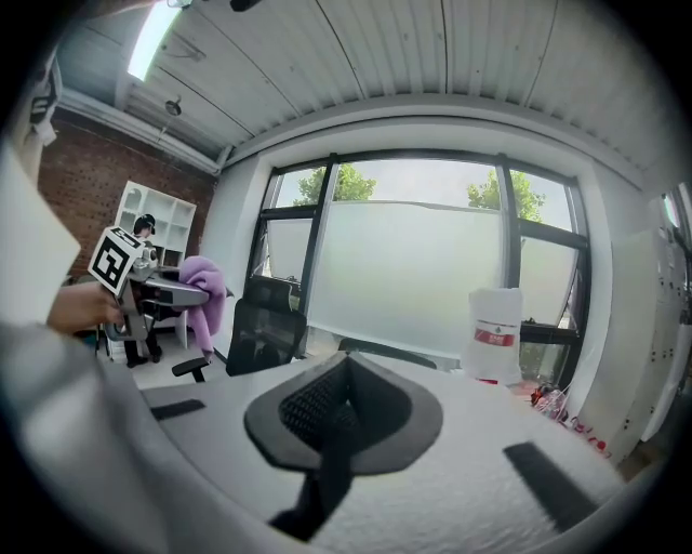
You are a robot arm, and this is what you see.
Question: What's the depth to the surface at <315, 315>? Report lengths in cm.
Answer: Roughly 156.4 centimetres

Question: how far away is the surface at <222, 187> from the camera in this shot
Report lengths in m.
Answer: Roughly 1.985 metres

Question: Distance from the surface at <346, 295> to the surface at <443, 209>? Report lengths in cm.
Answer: Roughly 115.6 centimetres

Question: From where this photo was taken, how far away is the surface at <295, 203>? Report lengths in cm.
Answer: Roughly 184.2 centimetres

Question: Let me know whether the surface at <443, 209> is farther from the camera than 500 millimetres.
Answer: Yes

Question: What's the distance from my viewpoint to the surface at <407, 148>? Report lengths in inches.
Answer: Roughly 53.4 inches

